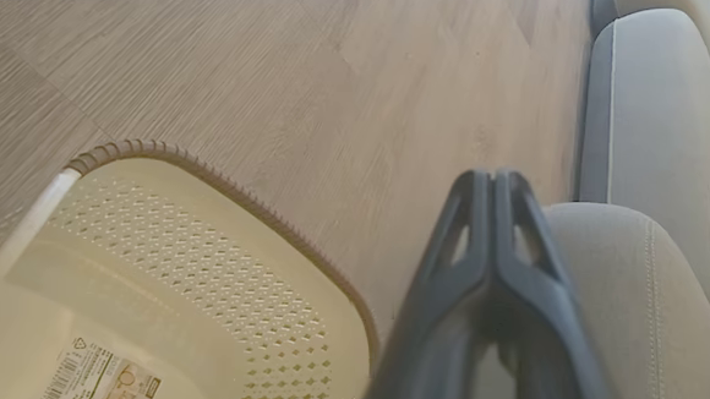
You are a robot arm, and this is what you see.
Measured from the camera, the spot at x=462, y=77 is 1044 mm away.
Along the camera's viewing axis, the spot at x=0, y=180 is 498 mm out.
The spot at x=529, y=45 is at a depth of 1311 mm.
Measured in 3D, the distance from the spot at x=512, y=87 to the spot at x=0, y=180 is 931 mm.
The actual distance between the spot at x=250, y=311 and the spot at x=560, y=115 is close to 1026 mm.
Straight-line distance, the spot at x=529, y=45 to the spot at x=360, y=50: 628 mm.
